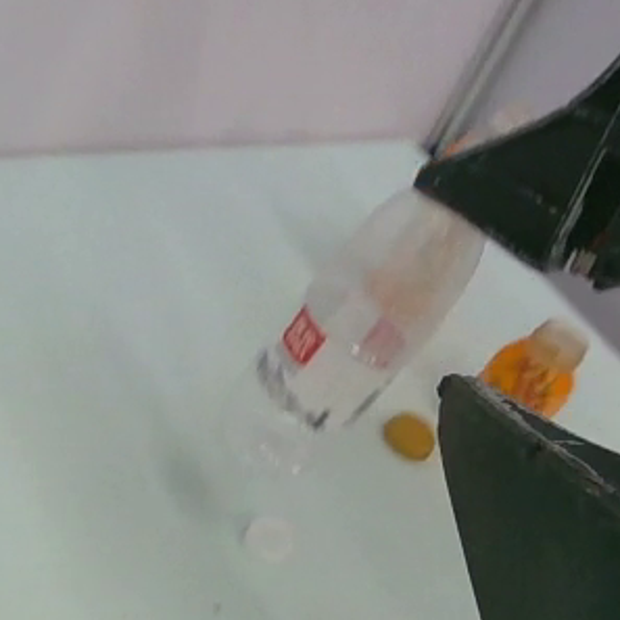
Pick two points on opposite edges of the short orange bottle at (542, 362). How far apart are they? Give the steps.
Actual size ≈ 5.4 cm
Endpoints: (509, 344), (575, 381)
Size in the image = √((575 - 509)² + (381 - 344)²) = 76 px
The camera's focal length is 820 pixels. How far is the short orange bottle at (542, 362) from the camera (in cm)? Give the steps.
Distance from the camera = focal length × actual size / size in the image = 820 × 5.4 / 76 = 58.3 cm
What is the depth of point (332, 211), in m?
0.849
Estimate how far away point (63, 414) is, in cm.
56.5
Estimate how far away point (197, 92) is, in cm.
81.4
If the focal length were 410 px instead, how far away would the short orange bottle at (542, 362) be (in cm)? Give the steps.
Distance from the camera = focal length × actual size / size in the image = 410 × 5.4 / 76 = 29.1 cm
